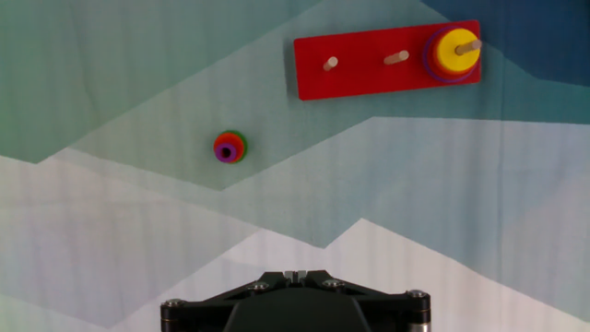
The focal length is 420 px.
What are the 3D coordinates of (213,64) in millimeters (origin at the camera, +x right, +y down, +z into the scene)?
(-85, -108, 417)

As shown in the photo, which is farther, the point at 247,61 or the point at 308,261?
the point at 308,261

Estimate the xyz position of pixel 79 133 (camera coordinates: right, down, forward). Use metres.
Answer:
(-0.224, -0.040, 0.427)

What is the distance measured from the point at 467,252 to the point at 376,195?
120mm

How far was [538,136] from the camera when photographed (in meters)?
0.436

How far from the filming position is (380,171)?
1.444 ft

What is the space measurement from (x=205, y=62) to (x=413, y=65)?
0.206 metres

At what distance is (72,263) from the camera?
1.489 feet

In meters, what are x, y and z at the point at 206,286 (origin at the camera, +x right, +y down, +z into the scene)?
(-0.102, 0.126, 0.460)

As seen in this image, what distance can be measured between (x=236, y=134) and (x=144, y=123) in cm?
9.6

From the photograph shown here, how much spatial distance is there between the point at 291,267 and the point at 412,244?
0.441 feet

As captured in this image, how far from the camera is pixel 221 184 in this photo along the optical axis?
17.32 inches

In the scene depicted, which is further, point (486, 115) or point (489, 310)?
point (489, 310)

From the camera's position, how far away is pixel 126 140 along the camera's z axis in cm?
43.0

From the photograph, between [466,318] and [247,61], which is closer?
[247,61]

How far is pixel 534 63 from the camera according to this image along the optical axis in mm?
422

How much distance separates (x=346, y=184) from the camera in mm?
442

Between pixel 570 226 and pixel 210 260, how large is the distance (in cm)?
39.3

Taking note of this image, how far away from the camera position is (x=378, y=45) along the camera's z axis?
1.334 feet

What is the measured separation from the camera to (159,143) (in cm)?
43.1
